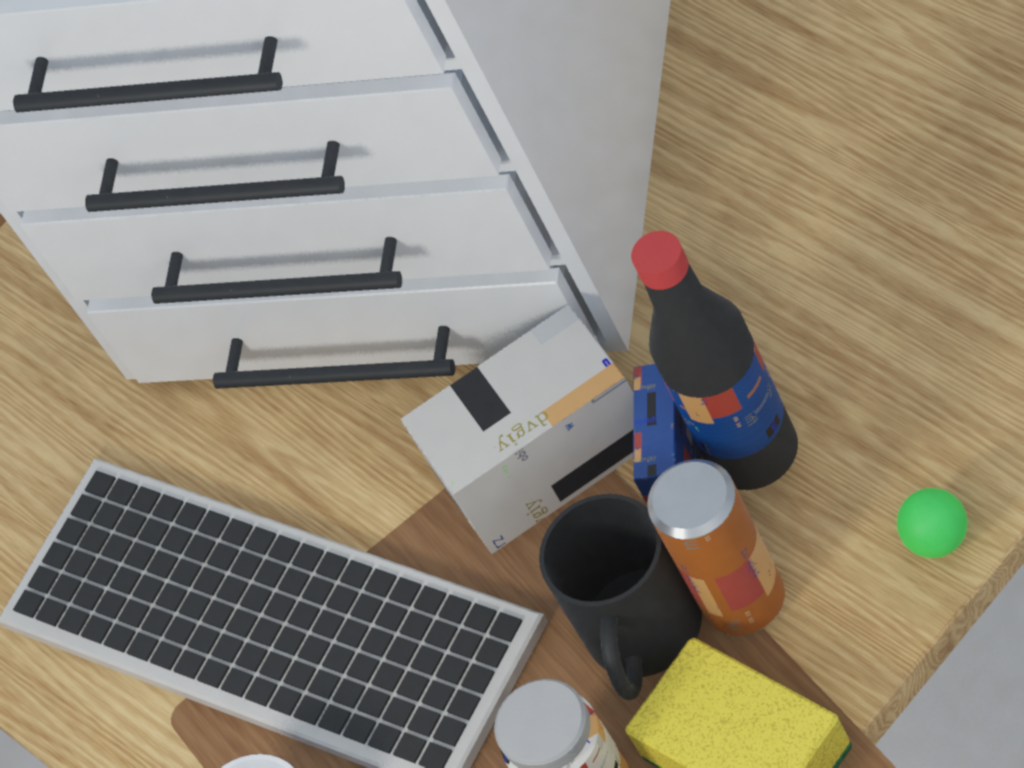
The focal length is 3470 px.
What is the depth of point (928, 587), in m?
2.11
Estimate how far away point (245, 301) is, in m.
2.25
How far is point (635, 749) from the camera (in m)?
2.11
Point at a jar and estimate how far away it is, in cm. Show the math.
Location: (553, 729)
Opposite edges: (495, 723), (601, 723)
Apparent size = 601 − 495 = 106 px
True size ≈ 6.2 cm
Depth = focal length × true size / apparent size = 3470 × 6.2 / 106 = 203.0 cm
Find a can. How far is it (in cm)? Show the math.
Location: (716, 547)
Opposite edges: (678, 567), (755, 528)
Apparent size = √((755 − 678)² + (567 − 528)²) = 86 px
True size ≈ 5.2 cm
Depth = focal length × true size / apparent size = 3470 × 5.2 / 86 = 209.8 cm
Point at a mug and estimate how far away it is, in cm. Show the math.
Location: (608, 566)
Opposite edges: (571, 505), (670, 664)
Apparent size = √((670 − 571)² + (664 − 505)²) = 187 px
True size ≈ 11.9 cm
Depth = focal length × true size / apparent size = 3470 × 11.9 / 187 = 220.8 cm
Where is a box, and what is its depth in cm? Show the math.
Location: (527, 428)
Opposite edges: (445, 487), (617, 368)
Apparent size = √((617 − 445)² + (487 − 368)²) = 209 px
True size ≈ 13.0 cm
Depth = focal length × true size / apparent size = 3470 × 13.0 / 209 = 215.8 cm
